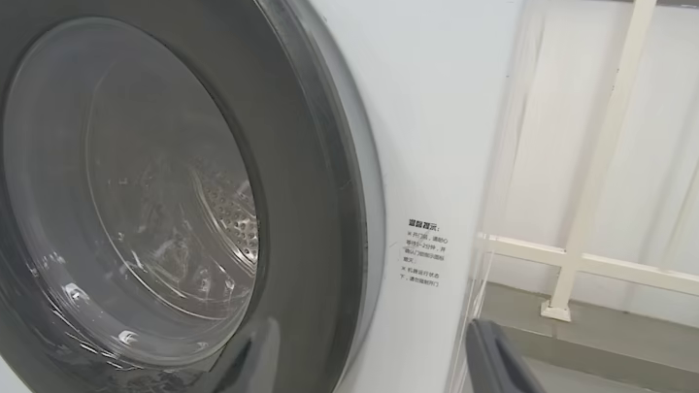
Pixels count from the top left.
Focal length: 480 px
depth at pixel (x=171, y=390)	42.6 cm
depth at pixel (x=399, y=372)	36.9 cm
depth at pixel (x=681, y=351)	110.0 cm
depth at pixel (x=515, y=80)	31.7 cm
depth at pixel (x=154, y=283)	49.8 cm
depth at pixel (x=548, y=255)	124.4 cm
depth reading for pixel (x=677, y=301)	124.6 cm
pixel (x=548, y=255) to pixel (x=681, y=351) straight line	39.5 cm
